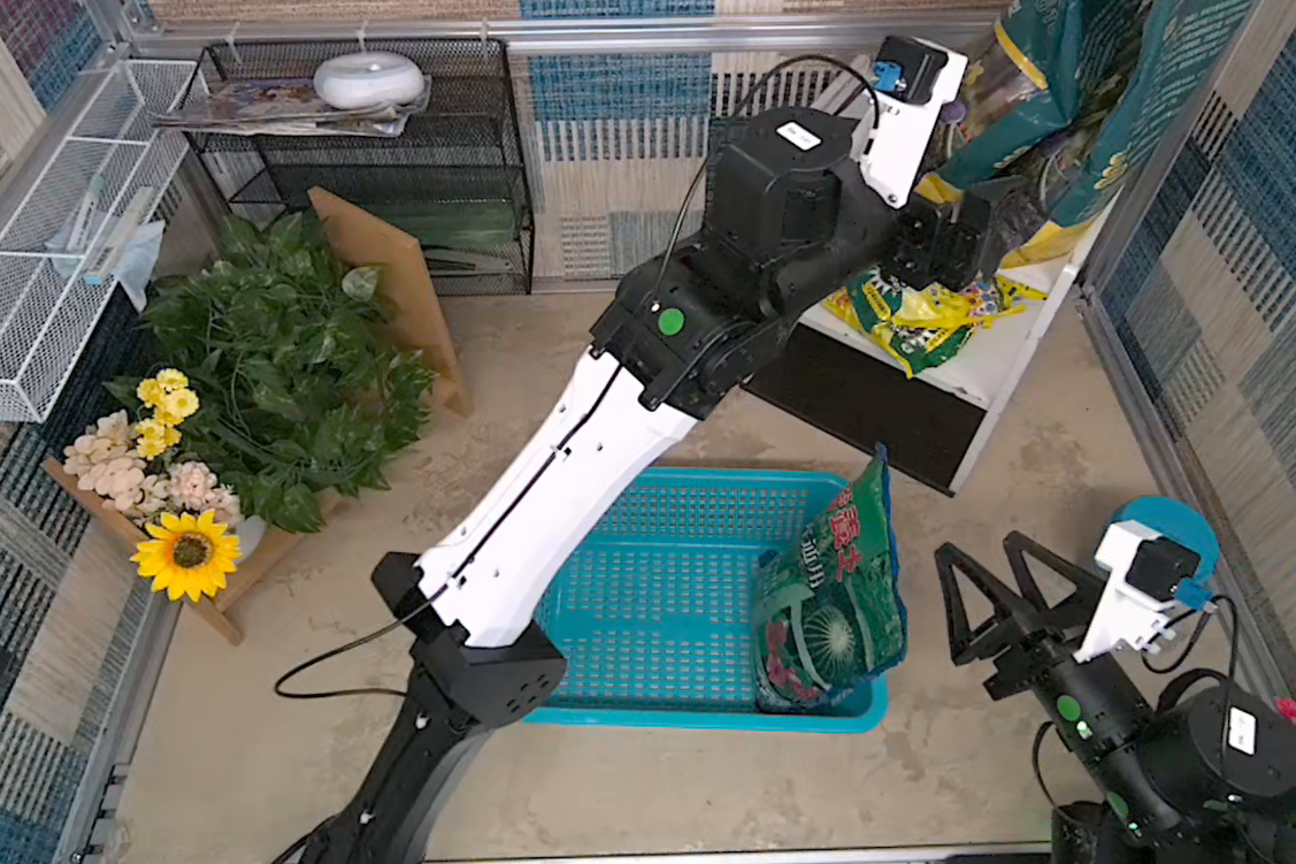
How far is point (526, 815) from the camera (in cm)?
80.7
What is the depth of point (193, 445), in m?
0.753
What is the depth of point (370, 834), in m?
0.616
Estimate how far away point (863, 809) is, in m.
0.807
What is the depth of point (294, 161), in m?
1.104
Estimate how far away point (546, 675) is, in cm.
55.5
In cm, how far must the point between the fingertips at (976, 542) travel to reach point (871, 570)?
10.4
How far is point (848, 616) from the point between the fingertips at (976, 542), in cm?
14.9
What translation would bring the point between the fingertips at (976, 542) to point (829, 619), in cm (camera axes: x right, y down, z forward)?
-8.4, 9.1, 11.7
